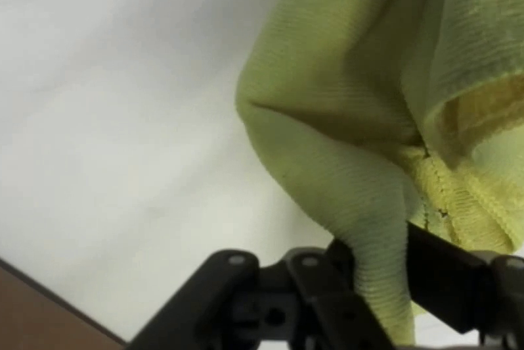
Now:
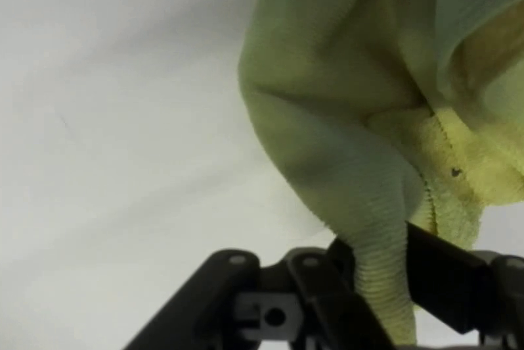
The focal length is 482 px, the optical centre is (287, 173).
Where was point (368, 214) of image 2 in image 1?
moved
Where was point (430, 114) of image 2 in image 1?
moved
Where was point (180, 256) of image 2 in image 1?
hidden
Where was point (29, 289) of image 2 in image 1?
hidden
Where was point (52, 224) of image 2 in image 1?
[264, 195]
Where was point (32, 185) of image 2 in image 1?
[240, 153]
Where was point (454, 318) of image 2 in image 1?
on the gripper
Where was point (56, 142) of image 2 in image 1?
hidden
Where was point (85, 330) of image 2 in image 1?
hidden
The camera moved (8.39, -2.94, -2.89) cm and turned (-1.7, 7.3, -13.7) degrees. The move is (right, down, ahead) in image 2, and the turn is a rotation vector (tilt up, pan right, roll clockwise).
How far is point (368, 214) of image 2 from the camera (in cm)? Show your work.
In image 1: it moved, so can't triangulate
Estimated depth ≈ 14.6 cm
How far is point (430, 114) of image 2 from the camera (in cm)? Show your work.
In image 1: it moved, so can't triangulate
Estimated depth ≈ 18.5 cm
